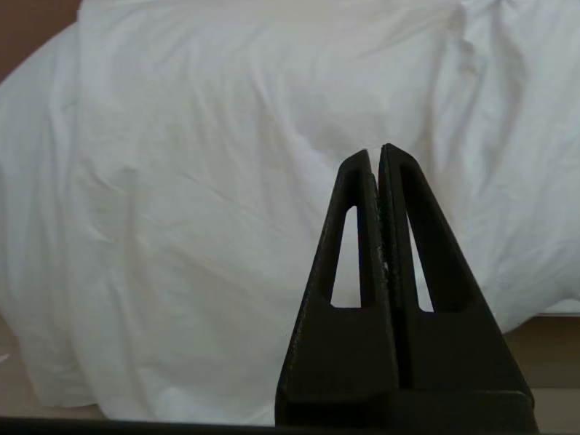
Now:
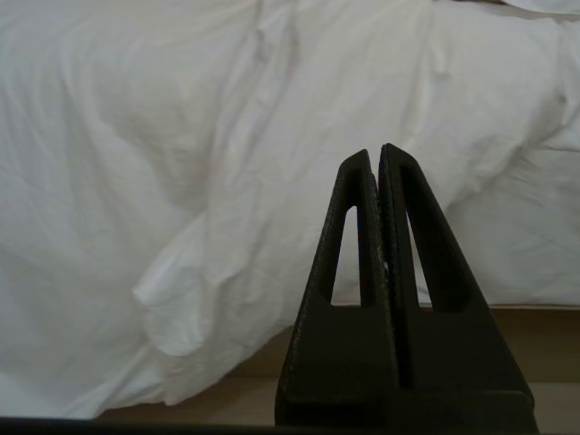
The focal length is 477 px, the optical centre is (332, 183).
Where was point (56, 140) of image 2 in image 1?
[251, 152]
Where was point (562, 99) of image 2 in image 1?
out of view
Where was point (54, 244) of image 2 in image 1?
[247, 257]
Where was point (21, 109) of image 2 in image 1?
[214, 120]
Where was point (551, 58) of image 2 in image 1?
out of view
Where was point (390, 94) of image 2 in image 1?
out of view
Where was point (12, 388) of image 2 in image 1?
[188, 402]
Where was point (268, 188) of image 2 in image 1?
[514, 202]
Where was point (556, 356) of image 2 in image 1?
out of view
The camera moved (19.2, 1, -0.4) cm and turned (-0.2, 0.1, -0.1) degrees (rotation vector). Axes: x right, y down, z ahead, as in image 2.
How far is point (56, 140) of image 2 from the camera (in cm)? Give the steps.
Match in image 1: (251, 152)
Lens distortion: small
With the camera's turn undone = (251, 152) rotated by (0.2, -0.1, 0.1) degrees = (250, 150)
Disparity in x = 250 - 56 = 194 px
Pixels from centre = 250 - 332 = -82 px
Depth = (focal length · move right - pixels from centre · move ahead) / disparity = (477 · 19.2 - (-82) · (-0.4)) / 194 = (9158.4 - 32.8) / 194 = 9125.6 / 194 = 47.0 cm
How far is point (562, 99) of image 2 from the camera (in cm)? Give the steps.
Match in image 1: out of view, so can't triangulate
Estimated depth ≈ 43.7 cm
